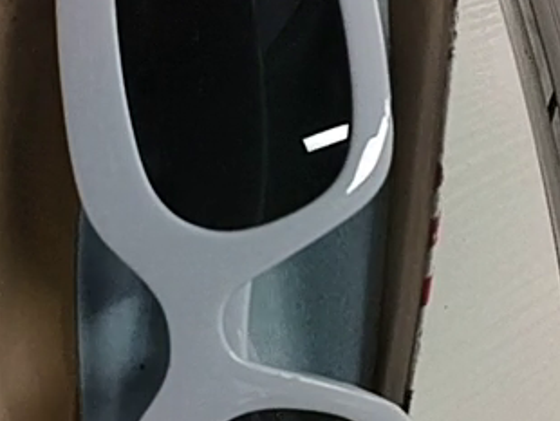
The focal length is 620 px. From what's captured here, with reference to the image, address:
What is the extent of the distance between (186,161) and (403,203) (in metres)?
0.032

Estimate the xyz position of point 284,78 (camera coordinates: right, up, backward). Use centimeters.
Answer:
(0.1, 1.8, -8.4)

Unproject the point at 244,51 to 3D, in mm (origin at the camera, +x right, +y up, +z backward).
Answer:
(-5, 22, -84)

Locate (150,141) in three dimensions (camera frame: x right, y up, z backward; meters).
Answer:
(-0.017, 0.009, -0.080)

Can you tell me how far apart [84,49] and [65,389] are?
1.99 inches

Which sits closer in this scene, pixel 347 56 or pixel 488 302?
pixel 347 56

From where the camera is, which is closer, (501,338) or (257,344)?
(257,344)

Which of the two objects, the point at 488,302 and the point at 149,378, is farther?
the point at 488,302

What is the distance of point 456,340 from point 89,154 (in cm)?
12.5

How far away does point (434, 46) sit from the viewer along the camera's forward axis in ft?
0.307

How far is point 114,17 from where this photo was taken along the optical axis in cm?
7.8

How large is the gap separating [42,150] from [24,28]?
1.7 centimetres

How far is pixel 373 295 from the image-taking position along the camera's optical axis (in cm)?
8.8

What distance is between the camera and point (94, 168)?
7.7cm

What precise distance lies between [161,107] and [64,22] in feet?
0.058

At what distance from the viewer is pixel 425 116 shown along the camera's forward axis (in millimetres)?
91

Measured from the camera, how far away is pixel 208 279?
0.079 m

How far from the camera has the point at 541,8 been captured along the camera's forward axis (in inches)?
6.86

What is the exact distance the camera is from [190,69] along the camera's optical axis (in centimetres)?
8.2

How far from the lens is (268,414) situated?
8.2 centimetres
